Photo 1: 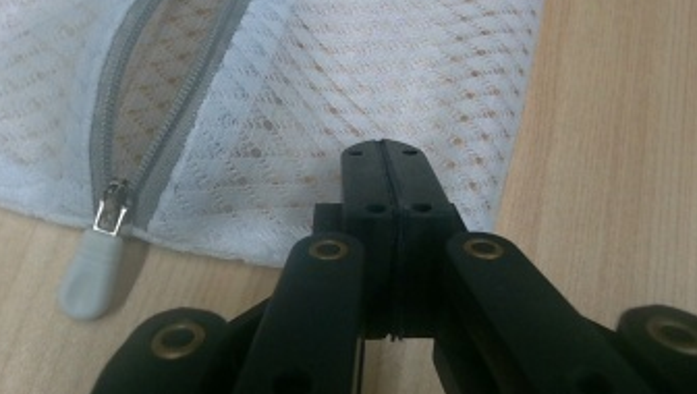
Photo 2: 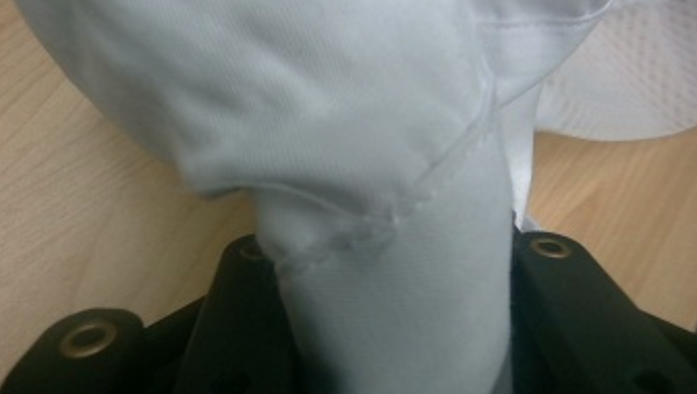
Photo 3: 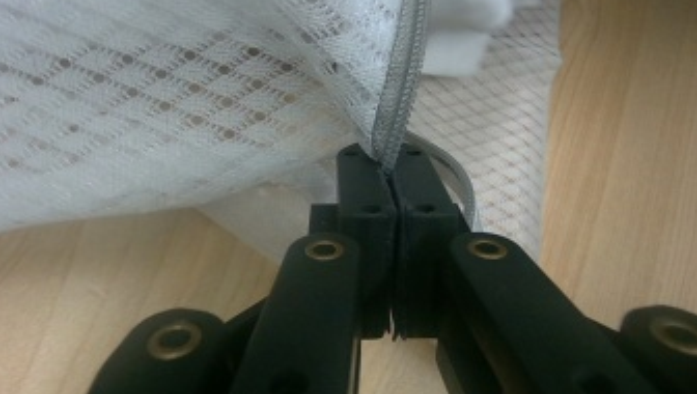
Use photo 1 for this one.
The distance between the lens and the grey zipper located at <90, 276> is 9.6 cm.
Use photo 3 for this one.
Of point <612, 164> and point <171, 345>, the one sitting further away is point <612, 164>.
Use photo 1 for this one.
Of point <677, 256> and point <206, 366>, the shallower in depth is point <206, 366>.
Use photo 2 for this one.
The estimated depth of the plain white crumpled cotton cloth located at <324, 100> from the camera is 6.2 cm.
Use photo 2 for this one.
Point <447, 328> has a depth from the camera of 6.4 cm.
